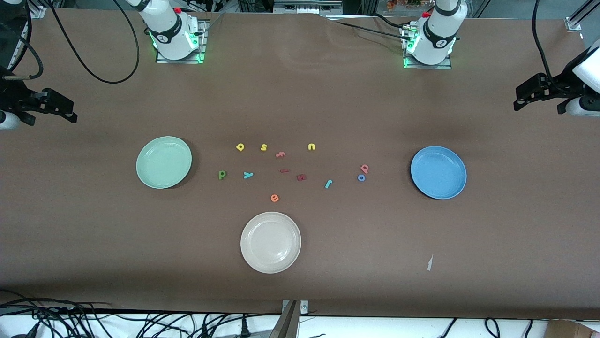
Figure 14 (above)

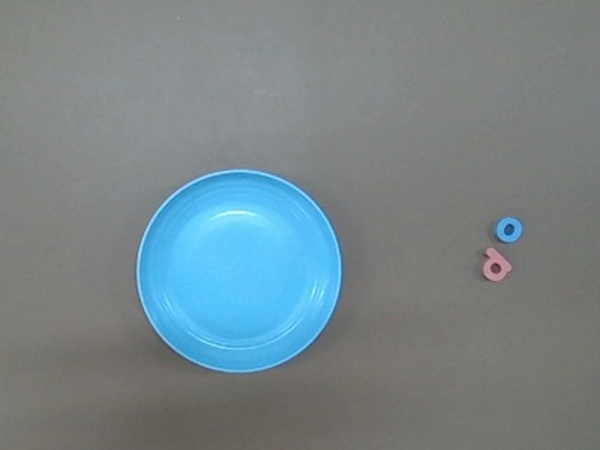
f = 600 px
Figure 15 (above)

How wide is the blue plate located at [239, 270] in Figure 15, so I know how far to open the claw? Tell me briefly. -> Best guess: 198 mm.
